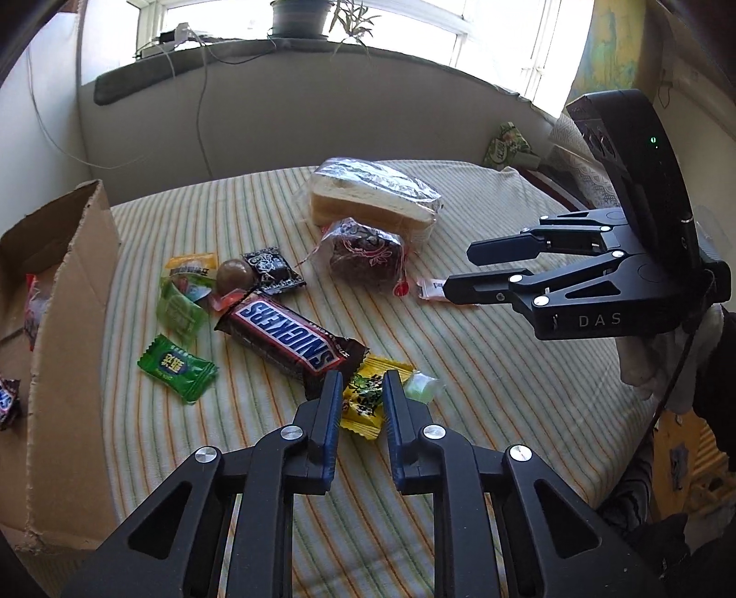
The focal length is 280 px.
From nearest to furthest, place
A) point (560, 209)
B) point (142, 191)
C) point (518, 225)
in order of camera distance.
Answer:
point (518, 225), point (560, 209), point (142, 191)

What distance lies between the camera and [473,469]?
6.0 centimetres

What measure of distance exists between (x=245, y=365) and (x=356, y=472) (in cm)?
7.8

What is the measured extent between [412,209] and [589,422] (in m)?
0.208

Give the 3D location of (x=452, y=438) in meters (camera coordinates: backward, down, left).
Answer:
(-0.074, 0.040, -0.027)

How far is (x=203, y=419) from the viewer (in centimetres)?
11.2

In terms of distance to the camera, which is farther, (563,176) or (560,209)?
(563,176)

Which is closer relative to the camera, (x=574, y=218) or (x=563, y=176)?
(x=574, y=218)

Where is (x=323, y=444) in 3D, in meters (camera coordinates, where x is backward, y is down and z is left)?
(-0.073, 0.040, 0.011)

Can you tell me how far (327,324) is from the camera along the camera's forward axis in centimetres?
16.5

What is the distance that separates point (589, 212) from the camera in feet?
0.485

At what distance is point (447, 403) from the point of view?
142 millimetres

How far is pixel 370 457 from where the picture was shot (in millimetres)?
117

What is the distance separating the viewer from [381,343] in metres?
0.163

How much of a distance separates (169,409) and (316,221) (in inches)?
6.98

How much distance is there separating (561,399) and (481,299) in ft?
0.310

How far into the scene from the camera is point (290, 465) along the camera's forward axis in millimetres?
68
